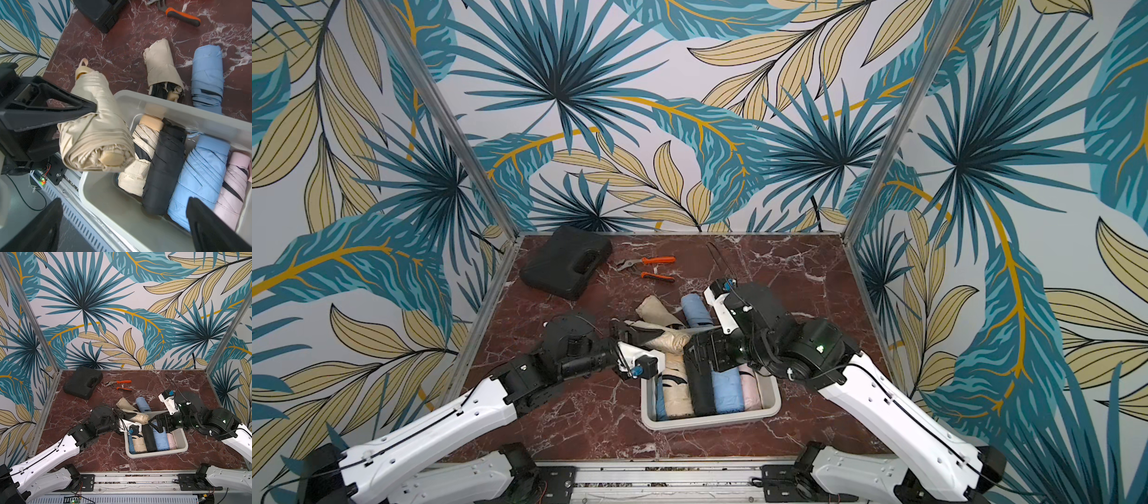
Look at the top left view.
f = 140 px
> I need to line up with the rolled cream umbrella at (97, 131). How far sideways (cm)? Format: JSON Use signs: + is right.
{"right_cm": -2.5}
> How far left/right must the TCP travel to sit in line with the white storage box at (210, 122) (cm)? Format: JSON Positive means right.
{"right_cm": 12.6}
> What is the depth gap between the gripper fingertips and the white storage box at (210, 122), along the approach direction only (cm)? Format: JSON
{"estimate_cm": 12.8}
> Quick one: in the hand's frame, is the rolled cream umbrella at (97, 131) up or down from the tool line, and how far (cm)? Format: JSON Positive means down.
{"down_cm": -2.7}
